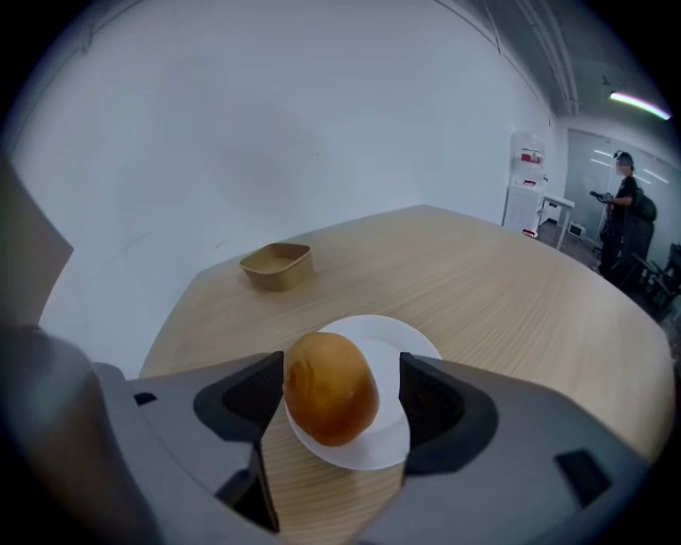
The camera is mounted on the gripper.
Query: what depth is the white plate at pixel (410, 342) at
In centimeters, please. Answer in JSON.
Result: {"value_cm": 15.6}
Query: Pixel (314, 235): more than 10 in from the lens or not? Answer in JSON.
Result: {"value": true}
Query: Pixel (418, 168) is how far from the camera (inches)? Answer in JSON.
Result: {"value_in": 23.2}
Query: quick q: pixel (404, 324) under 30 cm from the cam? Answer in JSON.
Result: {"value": true}
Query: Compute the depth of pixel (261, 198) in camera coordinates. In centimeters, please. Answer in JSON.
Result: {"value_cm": 46.6}
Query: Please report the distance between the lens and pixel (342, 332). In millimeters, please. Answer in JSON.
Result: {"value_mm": 180}
